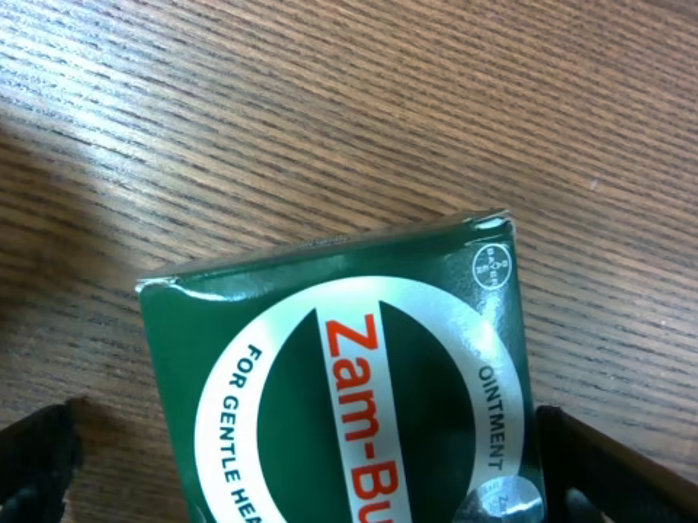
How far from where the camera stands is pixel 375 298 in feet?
0.246

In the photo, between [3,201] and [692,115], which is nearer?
[3,201]

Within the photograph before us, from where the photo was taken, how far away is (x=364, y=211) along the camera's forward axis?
103 millimetres

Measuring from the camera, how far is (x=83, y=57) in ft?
0.298

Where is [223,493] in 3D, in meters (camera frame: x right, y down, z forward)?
(-0.020, 0.038, 0.074)

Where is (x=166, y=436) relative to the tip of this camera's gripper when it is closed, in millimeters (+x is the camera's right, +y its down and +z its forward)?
(-29, 4, 4)

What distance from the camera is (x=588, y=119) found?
0.362 feet

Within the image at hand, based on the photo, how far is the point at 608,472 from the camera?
0.075m

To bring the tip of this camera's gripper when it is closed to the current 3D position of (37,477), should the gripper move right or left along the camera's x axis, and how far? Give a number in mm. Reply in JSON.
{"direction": "left", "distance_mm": 45}

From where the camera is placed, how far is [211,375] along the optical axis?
7.2 cm

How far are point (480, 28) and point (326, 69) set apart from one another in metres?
0.035

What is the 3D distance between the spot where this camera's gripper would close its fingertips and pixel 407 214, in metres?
0.051

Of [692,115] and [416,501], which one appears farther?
[692,115]

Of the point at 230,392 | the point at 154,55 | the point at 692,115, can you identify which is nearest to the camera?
the point at 230,392

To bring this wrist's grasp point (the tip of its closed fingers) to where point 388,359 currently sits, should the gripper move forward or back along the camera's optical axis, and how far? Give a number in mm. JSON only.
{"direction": "back", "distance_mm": 18}

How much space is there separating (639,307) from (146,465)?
117 mm

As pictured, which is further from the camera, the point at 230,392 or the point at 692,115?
the point at 692,115

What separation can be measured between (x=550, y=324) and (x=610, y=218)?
28 millimetres

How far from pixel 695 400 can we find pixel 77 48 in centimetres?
16.0

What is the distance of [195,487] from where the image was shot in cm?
7.4

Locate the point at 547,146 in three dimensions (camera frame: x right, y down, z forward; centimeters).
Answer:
(4.4, -2.6, 10.9)

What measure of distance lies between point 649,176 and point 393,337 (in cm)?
7.9

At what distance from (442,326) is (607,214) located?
0.197ft

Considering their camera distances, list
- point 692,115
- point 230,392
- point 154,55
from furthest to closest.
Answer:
point 692,115 > point 154,55 > point 230,392

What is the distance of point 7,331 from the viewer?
9.1cm

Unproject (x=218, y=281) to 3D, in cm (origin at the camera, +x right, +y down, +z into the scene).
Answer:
(-2.0, 0.3, 7.3)

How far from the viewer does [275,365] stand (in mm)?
73
